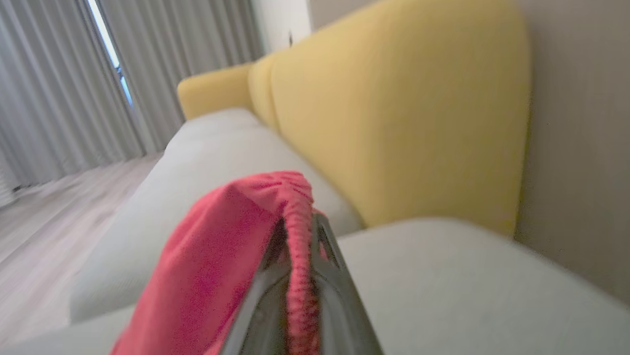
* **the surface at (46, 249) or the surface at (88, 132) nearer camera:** The surface at (46, 249).
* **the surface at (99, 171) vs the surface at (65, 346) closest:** The surface at (65, 346).
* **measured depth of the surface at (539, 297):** 27.5cm.
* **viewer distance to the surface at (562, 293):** 27.9cm.
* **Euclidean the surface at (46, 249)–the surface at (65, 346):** 160.5cm.
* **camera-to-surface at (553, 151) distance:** 55.1cm.
